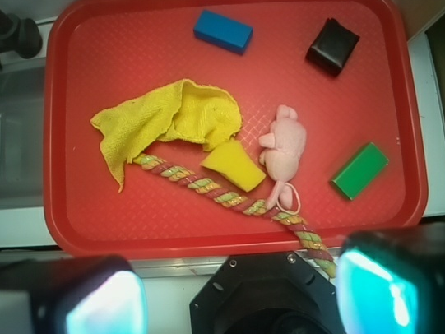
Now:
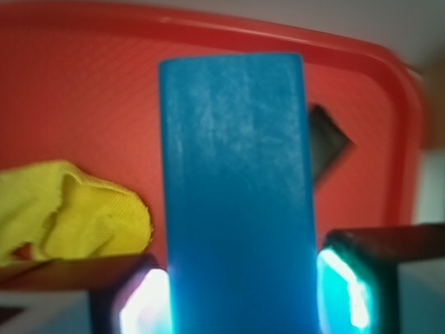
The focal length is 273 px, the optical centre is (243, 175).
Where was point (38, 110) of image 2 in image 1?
[154, 53]
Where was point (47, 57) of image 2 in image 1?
[153, 20]
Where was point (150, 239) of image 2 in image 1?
[242, 123]
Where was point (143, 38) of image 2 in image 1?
[213, 0]
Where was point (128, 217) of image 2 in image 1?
[226, 108]
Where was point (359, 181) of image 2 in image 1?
[367, 65]
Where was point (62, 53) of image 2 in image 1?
[163, 16]
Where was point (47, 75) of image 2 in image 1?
[155, 30]
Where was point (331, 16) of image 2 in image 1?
out of view
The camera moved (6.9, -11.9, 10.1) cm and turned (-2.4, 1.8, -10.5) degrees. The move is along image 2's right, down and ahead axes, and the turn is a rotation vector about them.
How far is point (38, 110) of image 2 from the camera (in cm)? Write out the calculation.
In image 1: (154, 53)
Lens distortion: too large to triangulate
Depth ≈ 18.8 cm
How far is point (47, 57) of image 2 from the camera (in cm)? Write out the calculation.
In image 1: (153, 20)
Lens distortion: too large to triangulate
Depth ≈ 18.9 cm
